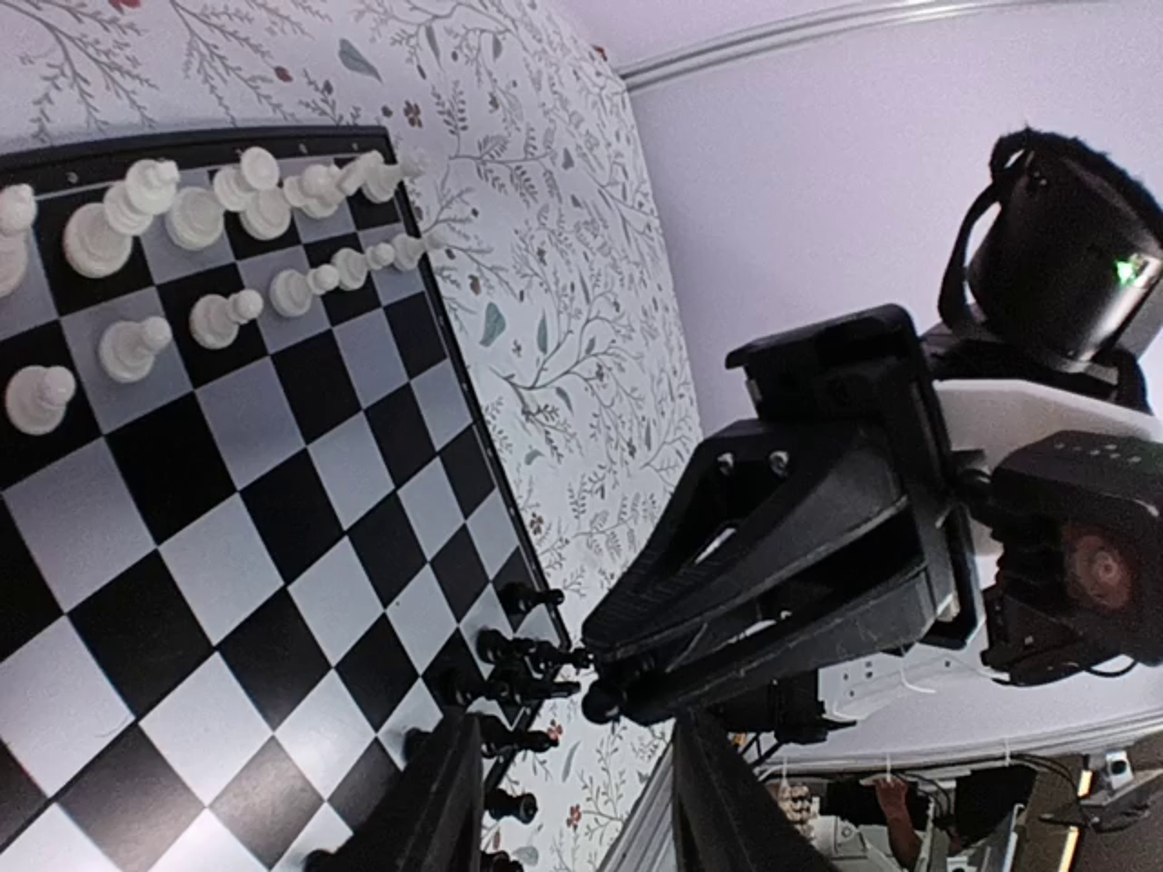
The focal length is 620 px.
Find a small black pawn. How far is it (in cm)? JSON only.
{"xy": [518, 598], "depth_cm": 28.0}
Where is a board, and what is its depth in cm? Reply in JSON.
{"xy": [260, 540], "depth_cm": 16.4}
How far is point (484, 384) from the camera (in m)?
0.322
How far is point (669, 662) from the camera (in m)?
0.131
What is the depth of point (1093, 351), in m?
0.150
